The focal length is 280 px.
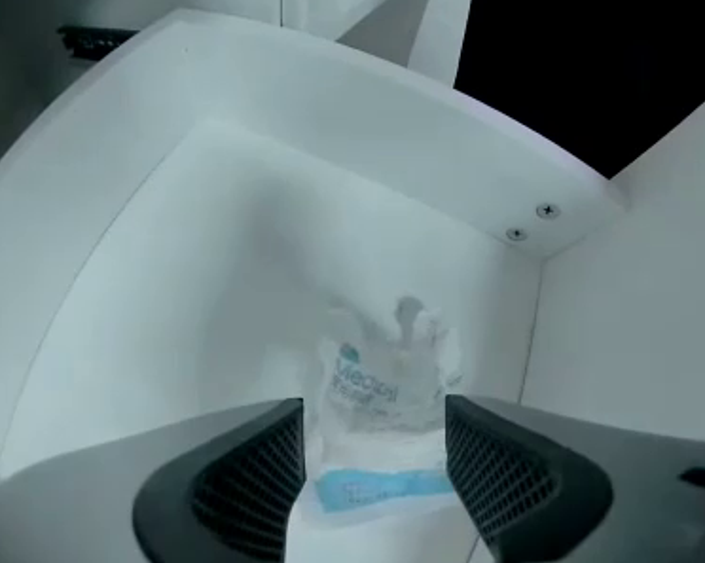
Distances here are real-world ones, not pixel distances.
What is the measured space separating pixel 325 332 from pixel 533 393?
13.4cm

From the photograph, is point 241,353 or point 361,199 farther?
point 361,199

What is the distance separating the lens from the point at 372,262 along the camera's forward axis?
17.0 centimetres

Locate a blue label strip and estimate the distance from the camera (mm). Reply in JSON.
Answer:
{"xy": [378, 490], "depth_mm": 133}

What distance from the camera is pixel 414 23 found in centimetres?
66.5

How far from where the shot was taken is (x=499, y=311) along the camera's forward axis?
17.2cm

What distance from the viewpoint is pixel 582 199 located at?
5.03 inches

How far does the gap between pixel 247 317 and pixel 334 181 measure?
0.325ft

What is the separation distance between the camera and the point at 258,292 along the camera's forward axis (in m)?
0.159

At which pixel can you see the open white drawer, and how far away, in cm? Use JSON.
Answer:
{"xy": [152, 272], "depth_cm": 15.3}

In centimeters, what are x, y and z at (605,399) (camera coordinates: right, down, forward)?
(12.2, 6.0, 10.6)

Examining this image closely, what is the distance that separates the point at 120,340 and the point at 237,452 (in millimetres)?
124

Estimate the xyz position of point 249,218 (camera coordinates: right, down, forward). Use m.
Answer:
(-0.063, -0.037, 0.168)

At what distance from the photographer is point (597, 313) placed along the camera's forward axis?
0.128 metres

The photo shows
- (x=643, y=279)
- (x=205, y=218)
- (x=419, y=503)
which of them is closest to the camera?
(x=643, y=279)

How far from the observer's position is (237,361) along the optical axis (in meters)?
0.148

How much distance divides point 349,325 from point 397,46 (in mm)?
894

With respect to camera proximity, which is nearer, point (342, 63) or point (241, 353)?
point (342, 63)

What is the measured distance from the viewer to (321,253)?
16.8 cm
